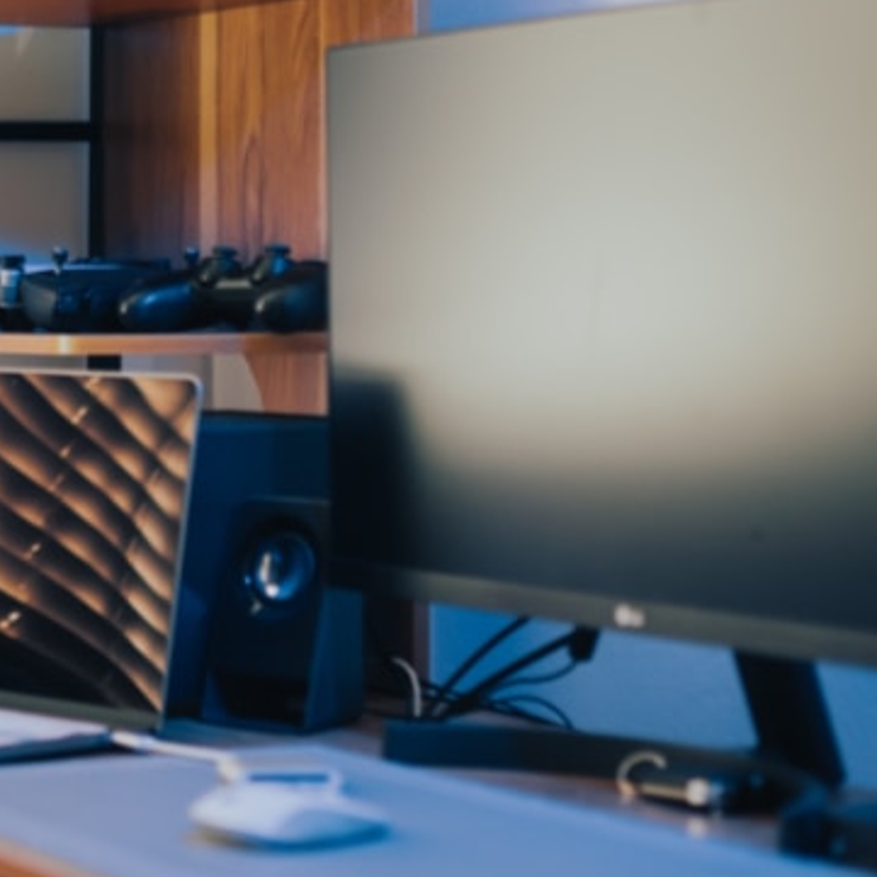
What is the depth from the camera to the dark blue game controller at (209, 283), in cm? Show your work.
Edge pixels: (117, 303), (327, 305)
Real span across the view ≈ 18.5 cm
Span in pixels = √((327 − 117)² + (305 − 303)²) = 210 px
Focal length ≈ 2580 px
Depth = focal length × real span / span in pixels = 2580 × 18.5 / 210 = 227.3 cm
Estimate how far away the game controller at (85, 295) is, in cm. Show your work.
Edge pixels: (25, 273), (168, 272)
Real span across the view ≈ 12.8 cm
Span in pixels = √((168 − 25)² + (273 − 272)²) = 143 px
Depth = focal length × real span / span in pixels = 2580 × 12.8 / 143 = 230.9 cm
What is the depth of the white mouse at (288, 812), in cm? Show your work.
Edge pixels: (188, 811), (388, 821)
Real span across the view ≈ 11.6 cm
Span in pixels = √((388 − 188)² + (821 − 811)²) = 200 px
Depth = focal length × real span / span in pixels = 2580 × 11.6 / 200 = 149.6 cm
